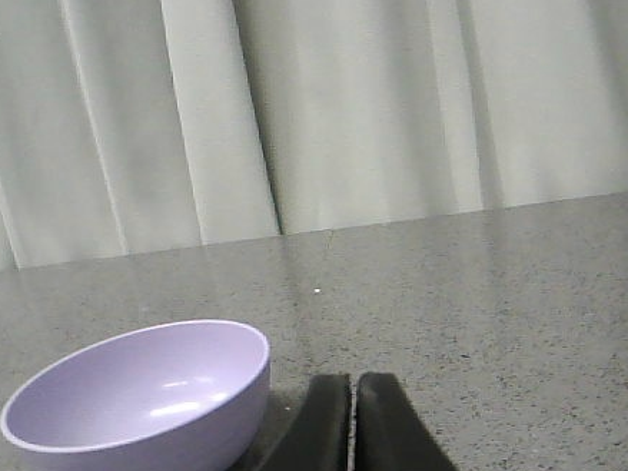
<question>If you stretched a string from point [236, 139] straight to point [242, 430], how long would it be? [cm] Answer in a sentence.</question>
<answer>A straight line from point [236, 139] to point [242, 430] would be 50.3 centimeters long.</answer>
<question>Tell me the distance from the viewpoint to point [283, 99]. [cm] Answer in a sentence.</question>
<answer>The distance between the lens and point [283, 99] is 80.8 centimeters.</answer>
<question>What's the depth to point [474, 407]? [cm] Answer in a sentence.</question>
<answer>From where the picture was taken, point [474, 407] is about 39.2 centimeters away.</answer>
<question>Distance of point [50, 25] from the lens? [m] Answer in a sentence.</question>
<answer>The range from the camera to point [50, 25] is 0.814 meters.</answer>
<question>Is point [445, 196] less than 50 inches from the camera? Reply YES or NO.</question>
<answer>YES</answer>
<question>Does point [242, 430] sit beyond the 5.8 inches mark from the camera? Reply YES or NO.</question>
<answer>YES</answer>
